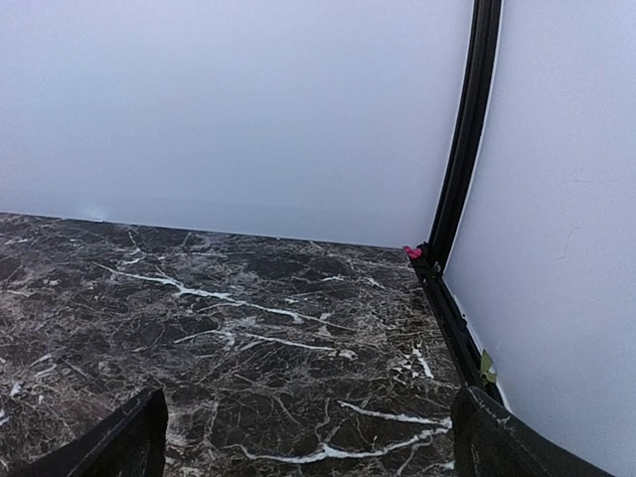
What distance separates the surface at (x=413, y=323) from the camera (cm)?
The camera is 34.3 centimetres from the surface at (x=413, y=323).

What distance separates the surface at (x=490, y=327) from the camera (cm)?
The camera is 35.6 centimetres from the surface at (x=490, y=327).

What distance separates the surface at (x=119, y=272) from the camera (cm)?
The camera is 36.9 centimetres from the surface at (x=119, y=272).

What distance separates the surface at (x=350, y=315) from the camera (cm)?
The camera is 34.9 centimetres from the surface at (x=350, y=315).

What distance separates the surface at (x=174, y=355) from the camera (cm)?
The camera is 27.3 centimetres from the surface at (x=174, y=355).

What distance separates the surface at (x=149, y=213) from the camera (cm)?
The camera is 50.6 centimetres from the surface at (x=149, y=213).

